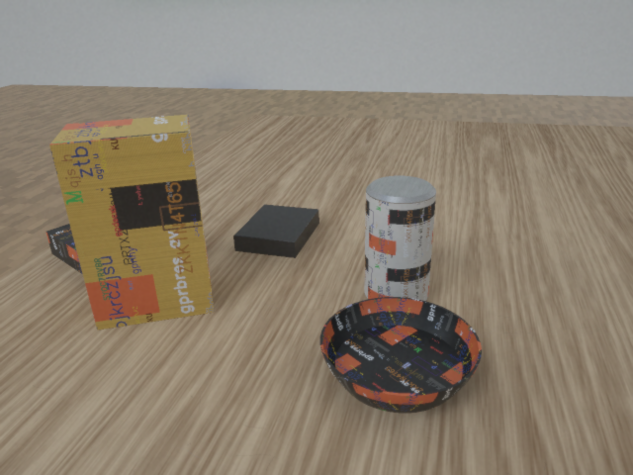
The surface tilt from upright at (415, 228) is 0°.
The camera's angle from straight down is 64°.
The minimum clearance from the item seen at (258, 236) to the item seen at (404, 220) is 10.6 centimeters.
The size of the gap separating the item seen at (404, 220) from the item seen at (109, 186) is 15.6 centimeters.
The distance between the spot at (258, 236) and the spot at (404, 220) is 22.0 centimeters.
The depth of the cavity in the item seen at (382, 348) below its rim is 2.4 centimeters.
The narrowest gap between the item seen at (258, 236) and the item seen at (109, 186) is 6.7 centimeters.
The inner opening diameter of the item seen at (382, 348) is 12.6 centimeters.
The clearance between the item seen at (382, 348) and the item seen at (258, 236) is 15.9 centimeters.
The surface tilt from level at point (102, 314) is 90°.
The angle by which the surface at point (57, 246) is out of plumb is 0°.
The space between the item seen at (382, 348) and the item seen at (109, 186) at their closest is 13.0 centimeters.
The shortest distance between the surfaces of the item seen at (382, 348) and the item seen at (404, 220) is 1.8 centimeters.
